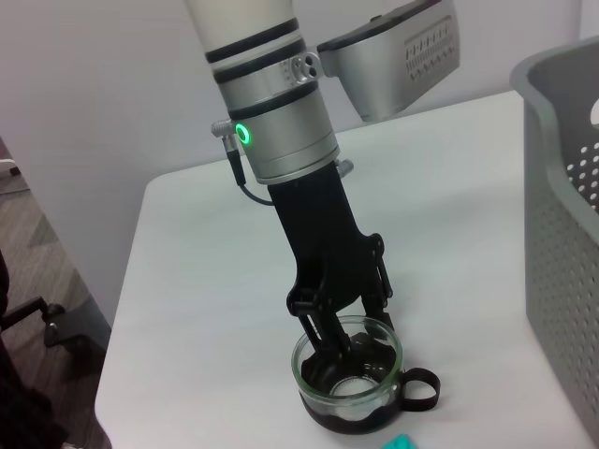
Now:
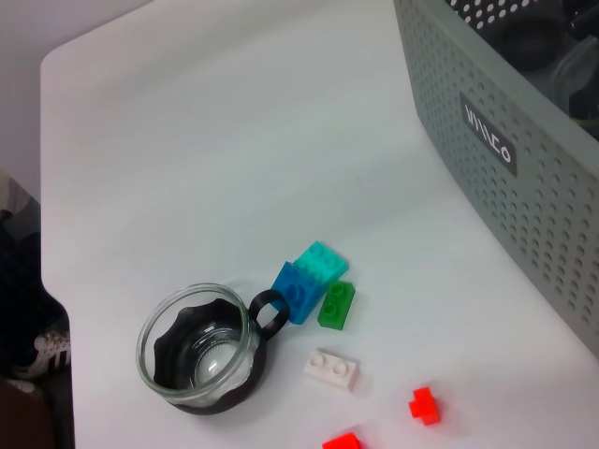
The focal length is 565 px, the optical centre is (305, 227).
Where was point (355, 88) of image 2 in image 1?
[460, 270]
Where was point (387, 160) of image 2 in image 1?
[492, 356]
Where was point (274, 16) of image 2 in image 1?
[382, 183]
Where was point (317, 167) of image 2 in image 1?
[412, 346]
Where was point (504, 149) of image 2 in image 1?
out of view
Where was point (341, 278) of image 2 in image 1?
out of view
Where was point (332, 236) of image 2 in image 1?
[423, 431]
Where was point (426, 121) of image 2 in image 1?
[544, 324]
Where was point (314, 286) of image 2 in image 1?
out of view
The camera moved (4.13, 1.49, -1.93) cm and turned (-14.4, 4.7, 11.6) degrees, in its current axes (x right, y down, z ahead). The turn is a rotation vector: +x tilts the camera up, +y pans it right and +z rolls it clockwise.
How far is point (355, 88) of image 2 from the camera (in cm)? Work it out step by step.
Same point in image 1: (460, 270)
Lens distortion: small
With the camera's turn undone = (460, 270) rotated by (14.4, -4.7, -11.6) degrees = (405, 101)
Shift in x = 405 - 355 = 50 px
Pixels from centre = 405 - 305 = 100 px
Depth = (focal length * move right - pixels from centre * move ahead) / shift = (565 * 4.13 - 100 * (-1.93)) / 50 = (2333.45 - (-193)) / 50 = 2526.45 / 50 = 50.5 cm
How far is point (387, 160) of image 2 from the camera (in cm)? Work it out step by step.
Same point in image 1: (492, 356)
Lens distortion: small
With the camera's turn undone = (492, 356) rotated by (14.4, -4.7, -11.6) degrees = (446, 178)
Shift in x = 446 - 387 = 59 px
Pixels from centre = 446 - 305 = 141 px
Depth = (focal length * move right - pixels from centre * move ahead) / shift = (565 * 4.13 - 141 * (-1.93)) / 59 = (2333.45 - (-272.13)) / 59 = 2605.58 / 59 = 44.2 cm
